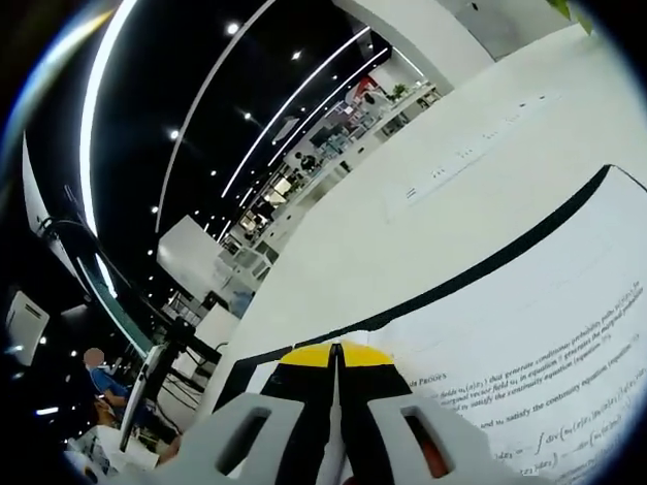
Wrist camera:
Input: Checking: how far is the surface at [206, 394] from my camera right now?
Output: That's 0.31 meters.
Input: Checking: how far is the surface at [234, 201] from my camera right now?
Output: That's 5.27 meters.
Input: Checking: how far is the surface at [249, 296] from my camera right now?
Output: That's 3.61 meters.
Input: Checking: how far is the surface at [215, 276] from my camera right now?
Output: That's 3.85 meters.
